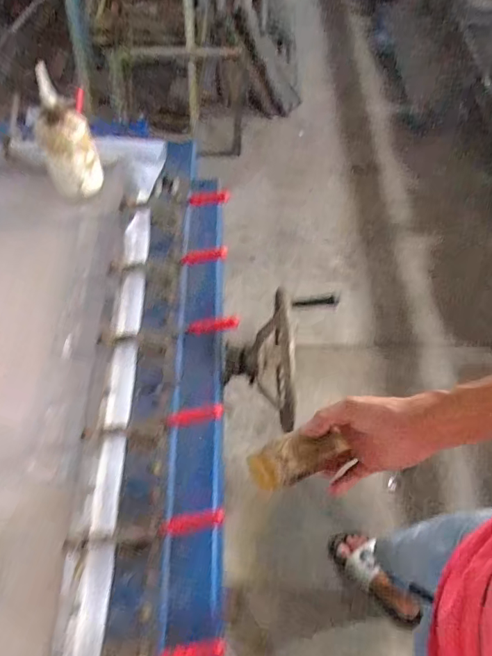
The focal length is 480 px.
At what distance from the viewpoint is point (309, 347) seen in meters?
1.536

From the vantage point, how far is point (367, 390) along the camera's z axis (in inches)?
61.68

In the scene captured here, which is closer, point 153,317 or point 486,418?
point 486,418

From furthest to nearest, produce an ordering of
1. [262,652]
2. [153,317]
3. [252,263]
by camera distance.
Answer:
[252,263]
[262,652]
[153,317]

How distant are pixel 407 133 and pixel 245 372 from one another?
3.874 ft

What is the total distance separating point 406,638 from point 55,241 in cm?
126.8

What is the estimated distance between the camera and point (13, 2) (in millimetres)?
1877

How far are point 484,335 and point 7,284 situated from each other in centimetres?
142.3

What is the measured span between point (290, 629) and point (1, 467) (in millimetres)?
926

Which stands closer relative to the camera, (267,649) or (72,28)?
(267,649)

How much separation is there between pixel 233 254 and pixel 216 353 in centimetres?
94.2

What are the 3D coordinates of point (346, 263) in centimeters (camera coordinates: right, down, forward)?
(35.4, -22.7, 168.3)

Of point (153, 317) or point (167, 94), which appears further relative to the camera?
point (167, 94)

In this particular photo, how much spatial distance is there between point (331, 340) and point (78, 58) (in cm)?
152.0

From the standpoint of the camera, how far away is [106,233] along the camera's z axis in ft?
2.937

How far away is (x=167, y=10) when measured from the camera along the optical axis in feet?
5.347

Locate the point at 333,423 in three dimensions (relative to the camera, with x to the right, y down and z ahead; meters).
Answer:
(0.092, 0.100, 0.502)

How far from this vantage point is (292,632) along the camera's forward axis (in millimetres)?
1240

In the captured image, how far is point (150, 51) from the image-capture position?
1786 millimetres

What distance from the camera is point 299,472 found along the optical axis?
49.5 centimetres

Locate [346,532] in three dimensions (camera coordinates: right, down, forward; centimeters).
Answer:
(29.3, 59.6, 139.1)

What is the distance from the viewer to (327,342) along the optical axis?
5.074 feet

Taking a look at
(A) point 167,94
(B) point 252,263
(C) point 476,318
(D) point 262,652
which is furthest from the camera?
(A) point 167,94
